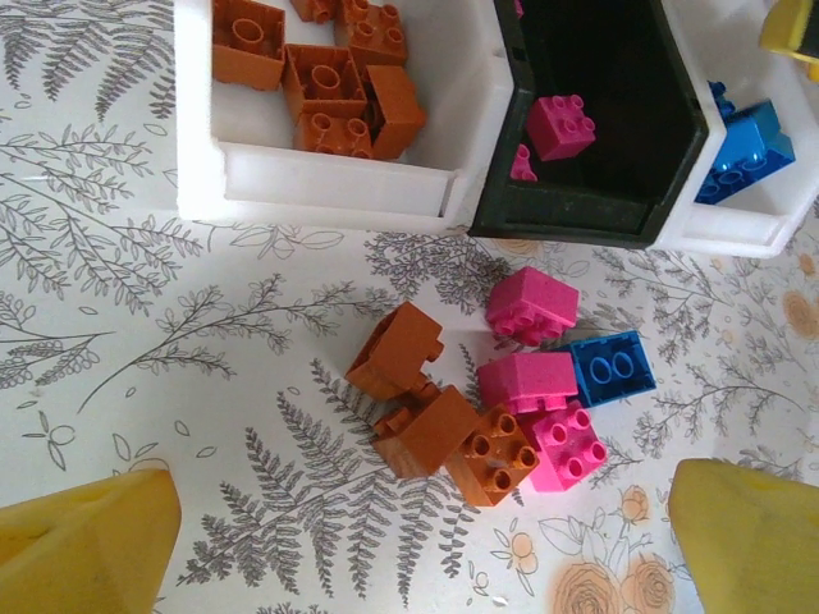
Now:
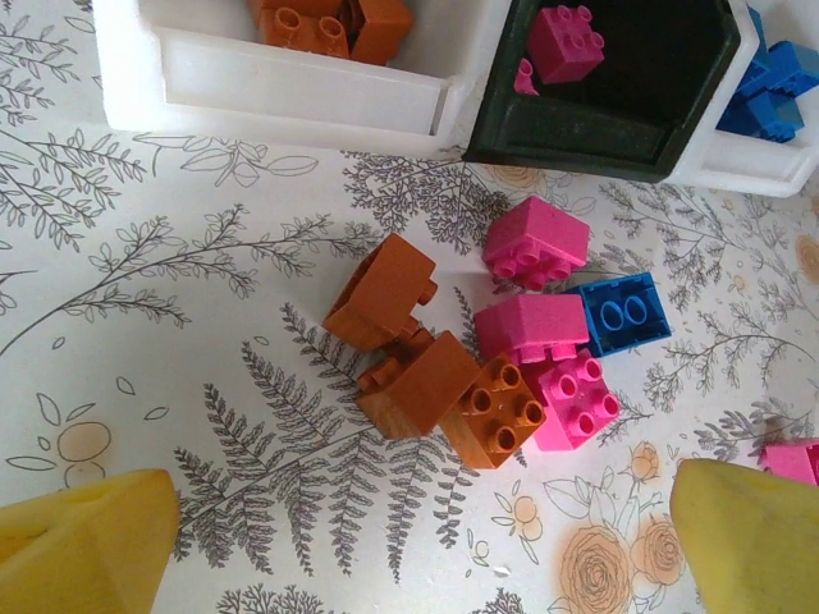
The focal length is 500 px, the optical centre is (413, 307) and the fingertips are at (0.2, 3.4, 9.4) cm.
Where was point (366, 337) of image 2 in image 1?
[382, 388]
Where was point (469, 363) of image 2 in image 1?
[470, 413]
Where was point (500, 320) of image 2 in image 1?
[499, 374]
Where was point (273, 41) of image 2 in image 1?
[308, 140]
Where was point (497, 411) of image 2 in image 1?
[495, 455]
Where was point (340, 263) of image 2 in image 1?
[361, 324]
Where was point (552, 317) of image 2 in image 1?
[543, 373]
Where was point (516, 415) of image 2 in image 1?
[512, 458]
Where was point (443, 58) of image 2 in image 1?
[450, 151]
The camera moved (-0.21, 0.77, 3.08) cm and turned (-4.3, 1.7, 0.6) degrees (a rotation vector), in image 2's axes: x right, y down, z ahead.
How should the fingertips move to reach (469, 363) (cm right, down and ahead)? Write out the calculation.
In image 1: (470, 413)
Lens distortion: small
With the camera's turn undone = (470, 413) rotated by (4.3, -1.7, -0.6) degrees = (455, 374)
Parallax in x = 455 - 469 = -14 px
Pixels from centre = 455 - 413 = 42 px
Depth = (focal length · move right - pixels from centre · move ahead) / parallax = (500 · (-0.21) - 42 · 3.08) / (-14) = (-105 - 129.36) / (-14) = -234.36 / (-14) = 16.7 cm
Right of the camera = (x - centre x) · depth / focal length = (469 - 413) · 16.7 / 500 = 1.9 cm
Down from the camera = (y - centre y) · depth / focal length = (363 - 307) · 16.7 / 500 = 1.9 cm
Offset = (right, down, depth) - fingertips = (1.9, 1.9, 16.7) - (0.2, 3.4, 9.4) = (1.7, -1.5, 7.3) cm
Would closing now pinch that exact spot? no
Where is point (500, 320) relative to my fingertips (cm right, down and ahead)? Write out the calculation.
In image 1: (499, 374)
Lens distortion: small
With the camera's turn undone = (499, 374) rotated by (4.3, -1.7, -0.6) degrees = (484, 335)
Parallax in x = 484 - 500 = -16 px
Pixels from centre = 484 - 413 = 71 px
Depth = (focal length · move right - pixels from centre · move ahead) / parallax = (500 · (-0.21) - 71 · 3.08) / (-16) = (-105 - 218.68) / (-16) = -323.68 / (-16) = 20.2 cm
Right of the camera = (x - centre x) · depth / focal length = (500 - 413) · 20.2 / 500 = 3.5 cm
Down from the camera = (y - centre y) · depth / focal length = (320 - 307) · 20.2 / 500 = 0.5 cm
Offset = (right, down, depth) - fingertips = (3.5, 0.5, 20.2) - (0.2, 3.4, 9.4) = (3.3, -2.9, 10.8) cm
Would closing now pinch that exact spot? no
